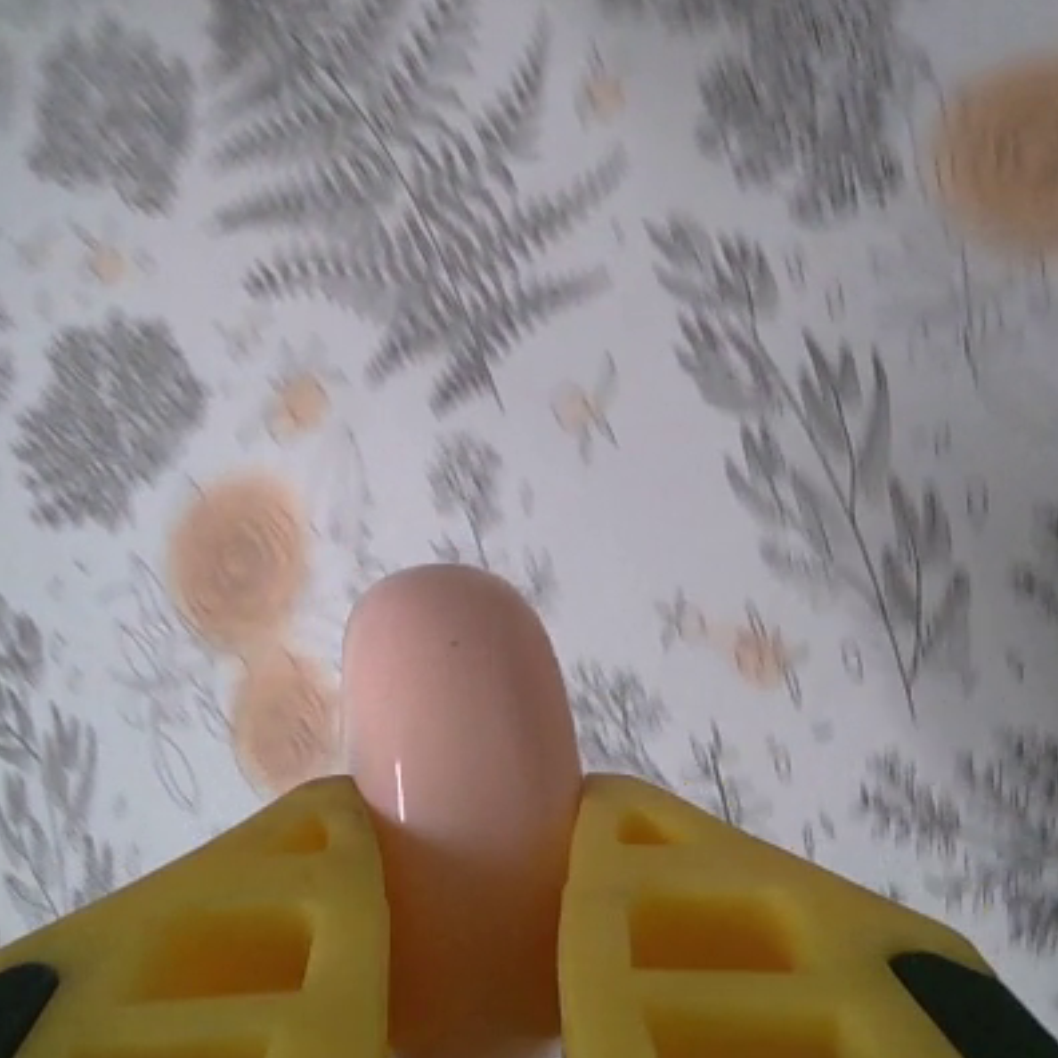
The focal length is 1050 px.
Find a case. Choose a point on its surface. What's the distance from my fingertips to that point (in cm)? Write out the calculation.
Where the fingertips would meet: at (469, 840), depth ≈ 9.3 cm
Case: at (455, 712), depth ≈ 8.9 cm
Forward = object depth - fingertip depth = 8.9 - 9.3 = -0.4 cm
Right of the fingertips ≈ -0.1 cm
Down from the fingertips ≈ -1.3 cm
Total distance = sqrt(forward^2 + right^2 + down^2) = sqrt((-0.4)^2 + (-0.1)^2 + (-1.3)^2) = 1.4 cm
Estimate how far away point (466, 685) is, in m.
0.091
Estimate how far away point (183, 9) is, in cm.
29.7
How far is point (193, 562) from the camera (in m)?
0.257
